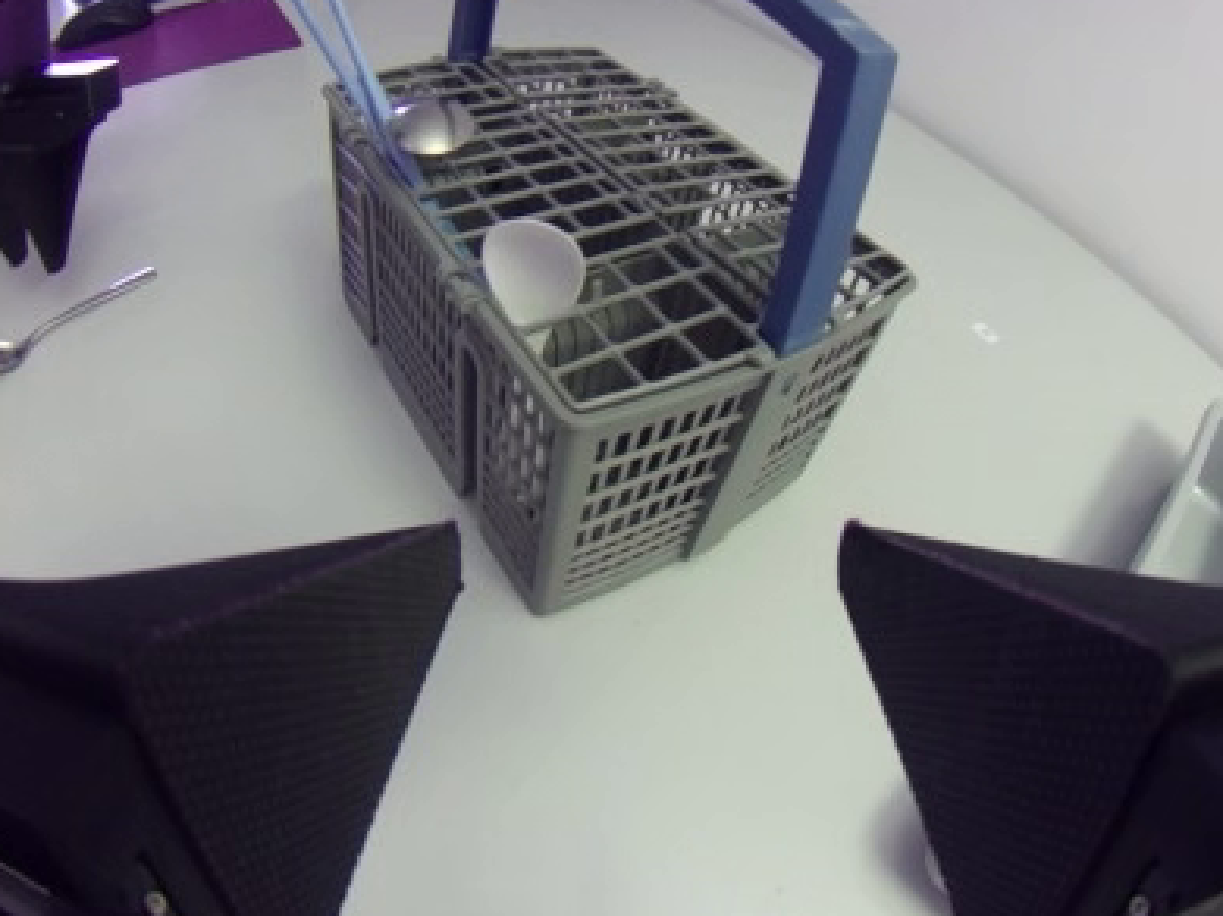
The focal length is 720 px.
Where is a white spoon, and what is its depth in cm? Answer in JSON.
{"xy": [534, 271], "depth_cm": 17.9}
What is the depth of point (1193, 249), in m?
0.526
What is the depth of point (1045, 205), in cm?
64.2
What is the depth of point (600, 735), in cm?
22.0
